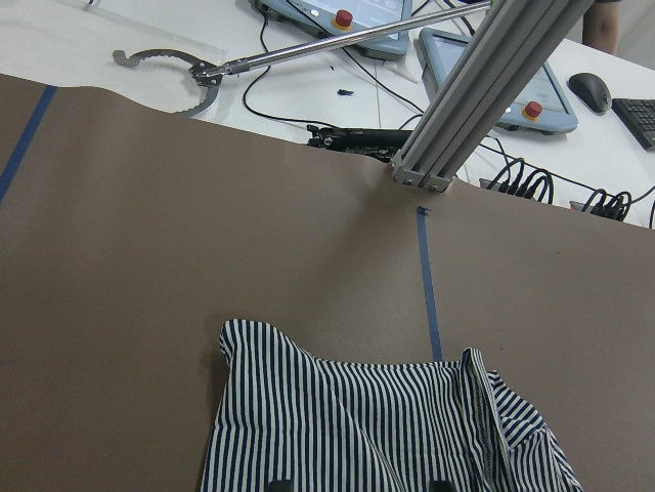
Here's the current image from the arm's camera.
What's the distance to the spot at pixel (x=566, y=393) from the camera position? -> 472 millimeters.
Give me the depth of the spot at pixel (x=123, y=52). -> 675 millimeters.
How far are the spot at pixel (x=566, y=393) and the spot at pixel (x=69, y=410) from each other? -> 441 millimeters.
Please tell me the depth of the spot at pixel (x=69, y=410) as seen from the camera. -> 329 millimeters.
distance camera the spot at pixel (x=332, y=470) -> 358 millimeters.
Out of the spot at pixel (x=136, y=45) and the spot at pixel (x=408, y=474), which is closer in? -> The spot at pixel (x=408, y=474).
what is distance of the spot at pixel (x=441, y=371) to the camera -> 438 millimeters.
